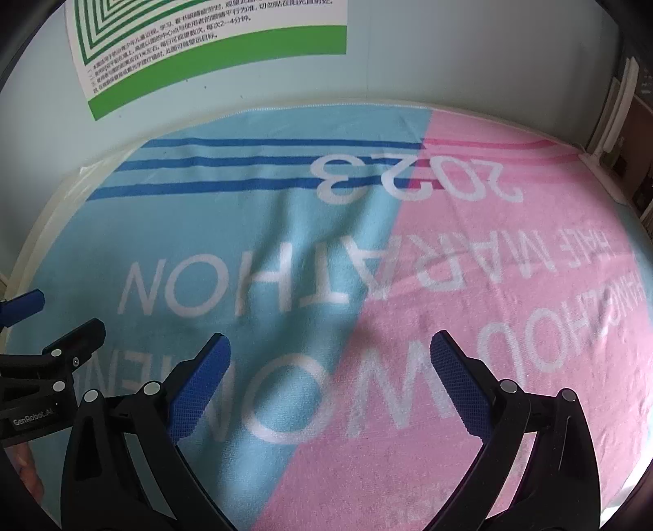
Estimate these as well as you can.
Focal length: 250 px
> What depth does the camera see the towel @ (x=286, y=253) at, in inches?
approximately 6.3 inches
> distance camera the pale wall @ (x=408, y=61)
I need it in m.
approximately 0.286 metres
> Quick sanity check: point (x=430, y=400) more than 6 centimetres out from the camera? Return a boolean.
true
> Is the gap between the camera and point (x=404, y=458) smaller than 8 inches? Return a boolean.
true
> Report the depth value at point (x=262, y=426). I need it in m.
approximately 0.101 metres
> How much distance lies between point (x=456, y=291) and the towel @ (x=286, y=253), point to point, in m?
approximately 0.112 metres
